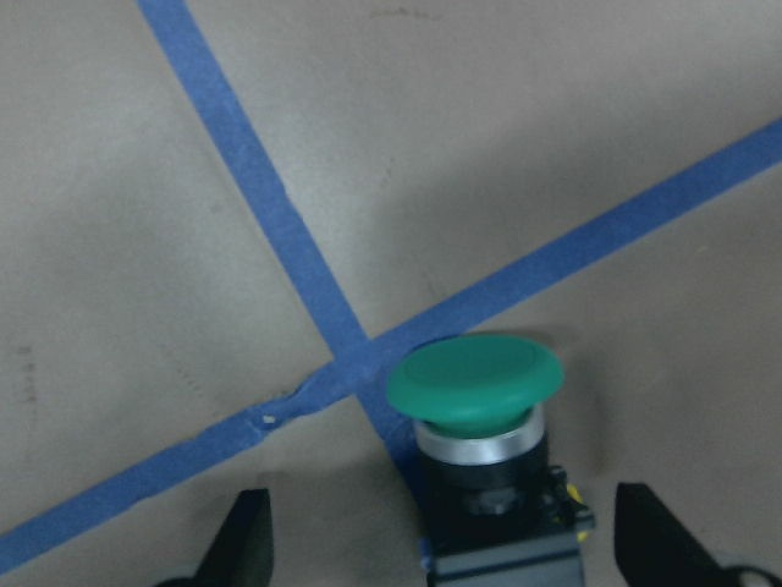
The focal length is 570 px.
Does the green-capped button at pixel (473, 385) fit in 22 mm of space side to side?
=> no
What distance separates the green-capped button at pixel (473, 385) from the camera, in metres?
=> 0.123 m
